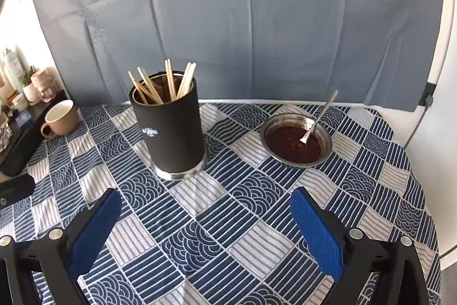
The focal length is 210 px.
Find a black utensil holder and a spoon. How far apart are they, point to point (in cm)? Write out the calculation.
Black utensil holder: at (170, 126), depth ≈ 30.4 cm
Spoon: at (306, 135), depth ≈ 38.8 cm
Gap across the image ≈ 25.7 cm
Depth gap = 38.8 - 30.4 = 8.4 cm
Distance = sqrt(gap across the image^2 + depth gap^2) = sqrt(25.7^2 + 8.4^2) = 27.0 cm
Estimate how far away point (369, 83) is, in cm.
41.6
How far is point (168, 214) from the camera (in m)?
0.324
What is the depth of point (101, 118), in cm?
54.5
